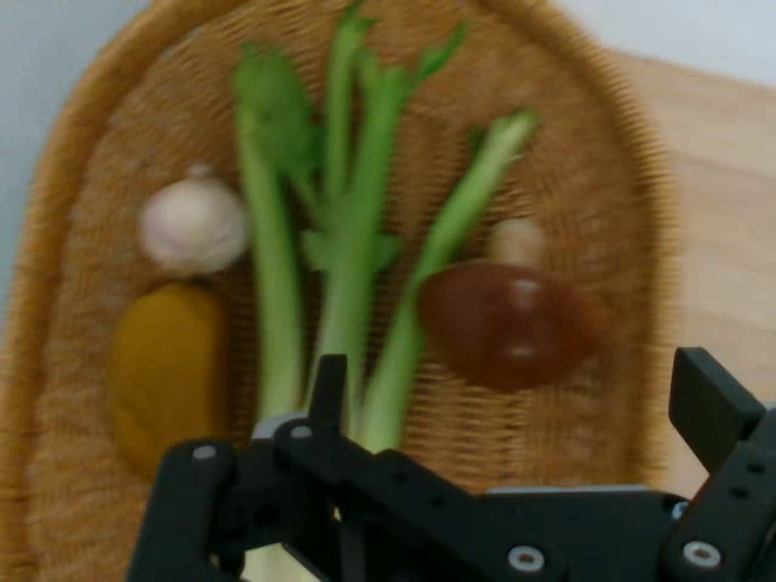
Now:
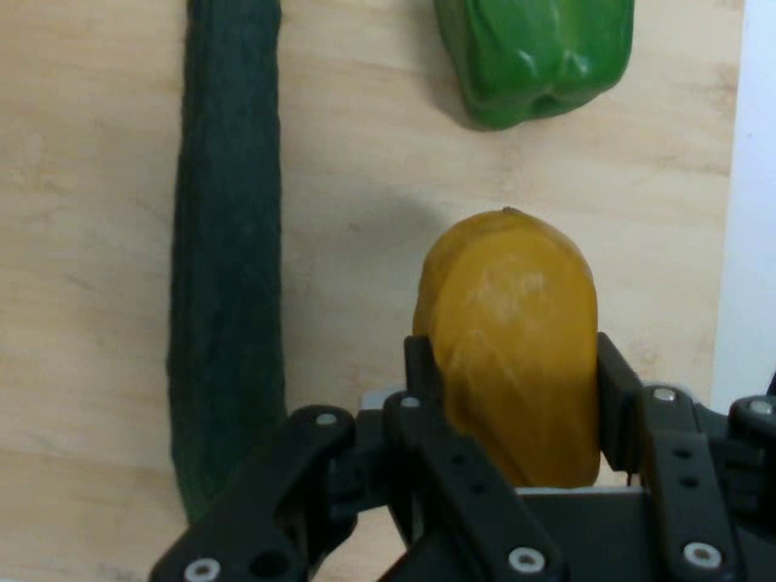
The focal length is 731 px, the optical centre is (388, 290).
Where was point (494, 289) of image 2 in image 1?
out of view
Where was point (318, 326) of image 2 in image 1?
out of view
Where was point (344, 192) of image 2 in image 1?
out of view
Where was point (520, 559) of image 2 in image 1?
on the gripper
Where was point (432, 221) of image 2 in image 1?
out of view
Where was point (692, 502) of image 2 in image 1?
on the gripper
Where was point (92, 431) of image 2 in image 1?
out of view
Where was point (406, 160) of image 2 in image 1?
out of view
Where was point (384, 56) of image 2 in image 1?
out of view
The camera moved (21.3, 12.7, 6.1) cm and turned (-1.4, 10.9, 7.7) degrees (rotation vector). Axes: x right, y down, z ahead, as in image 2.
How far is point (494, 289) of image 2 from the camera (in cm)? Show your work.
Match in image 1: out of view, so can't triangulate
Depth by eye ~ 17.5 cm
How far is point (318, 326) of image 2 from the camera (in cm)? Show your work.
Match in image 1: out of view, so can't triangulate
Depth by eye ~ 28.9 cm
